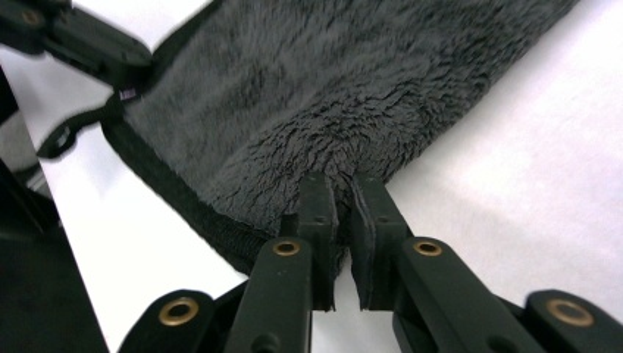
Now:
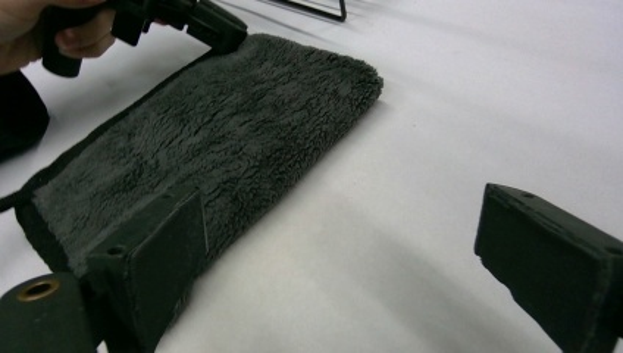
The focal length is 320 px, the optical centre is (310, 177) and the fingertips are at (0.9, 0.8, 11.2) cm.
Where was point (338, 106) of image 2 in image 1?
out of view
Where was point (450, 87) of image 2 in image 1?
out of view
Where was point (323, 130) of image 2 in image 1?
[541, 14]
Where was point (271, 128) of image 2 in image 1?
[453, 14]
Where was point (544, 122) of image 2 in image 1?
out of view
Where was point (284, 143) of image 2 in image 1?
[485, 32]
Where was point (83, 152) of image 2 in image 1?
[176, 59]
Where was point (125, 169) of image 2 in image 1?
[239, 80]
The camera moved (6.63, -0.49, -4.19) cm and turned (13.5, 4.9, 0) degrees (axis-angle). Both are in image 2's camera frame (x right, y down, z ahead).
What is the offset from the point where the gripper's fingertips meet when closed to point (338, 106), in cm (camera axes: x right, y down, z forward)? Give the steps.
Same point in image 1: out of view, so can't triangulate
Estimated depth ≈ 18.6 cm
Right of the camera = (x - centre x) × depth / focal length = (338 - 310) × 18.6 / 320 = 1.6 cm
Down from the camera = (y - centre y) × depth / focal length = (106 - 177) × 18.6 / 320 = -4.1 cm
Offset = (right, down, depth) - fingertips = (1.6, -4.1, 18.6) - (0.9, 0.8, 11.2) = (0.7, -4.9, 7.4) cm
Would the fingertips close on that exact spot? no
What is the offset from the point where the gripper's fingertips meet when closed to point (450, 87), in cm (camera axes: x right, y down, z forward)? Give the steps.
Same point in image 1: out of view, so can't triangulate
Estimated depth ≈ 19.7 cm
Right of the camera = (x - centre x) × depth / focal length = (450 - 310) × 19.7 / 320 = 8.6 cm
Down from the camera = (y - centre y) × depth / focal length = (87 - 177) × 19.7 / 320 = -5.5 cm
Offset = (right, down, depth) - fingertips = (8.6, -5.5, 19.7) - (0.9, 0.8, 11.2) = (7.7, -6.3, 8.5) cm
Would the fingertips close on that exact spot? no
